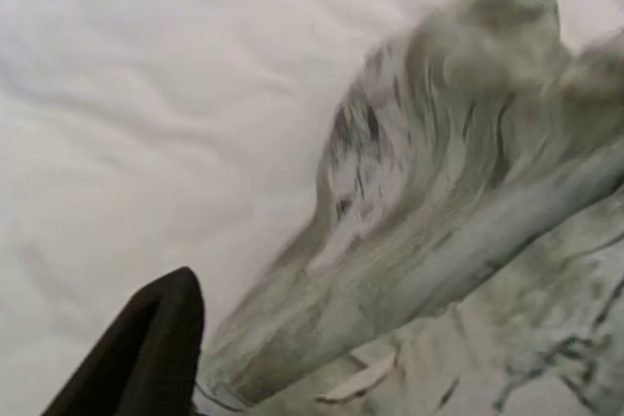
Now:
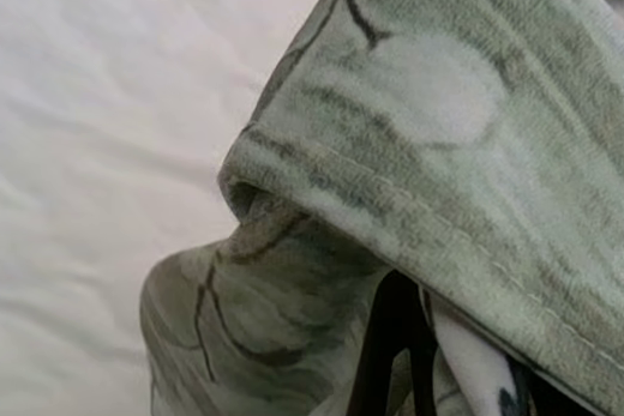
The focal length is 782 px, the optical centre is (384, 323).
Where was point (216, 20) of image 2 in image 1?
out of view
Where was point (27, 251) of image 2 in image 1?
[59, 38]
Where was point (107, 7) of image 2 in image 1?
out of view
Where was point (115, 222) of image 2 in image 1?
out of view
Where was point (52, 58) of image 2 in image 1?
out of view
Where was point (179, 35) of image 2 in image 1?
out of view
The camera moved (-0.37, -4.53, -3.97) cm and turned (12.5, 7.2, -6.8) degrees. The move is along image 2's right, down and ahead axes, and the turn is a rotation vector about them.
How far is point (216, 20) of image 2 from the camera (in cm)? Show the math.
Same point in image 1: out of view, so can't triangulate
Depth ≈ 69.4 cm
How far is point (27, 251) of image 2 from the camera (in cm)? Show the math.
Same point in image 1: (59, 38)
Lens distortion: small
Corrected for the turn = (59, 38) rotated by (-12.5, -7.2, 6.8) degrees = (-12, 167)
Parallax in y = 167 - 251 = -84 px
Pixels from centre = 167 - 323 = -156 px
Depth = (focal length · move down - pixels from centre · move ahead) / parallax = (782 · (-4.53) - (-156) · (-3.97)) / (-84) = (-3542.46 - 619.32) / (-84) = -4161.78 / (-84) = 49.5 cm
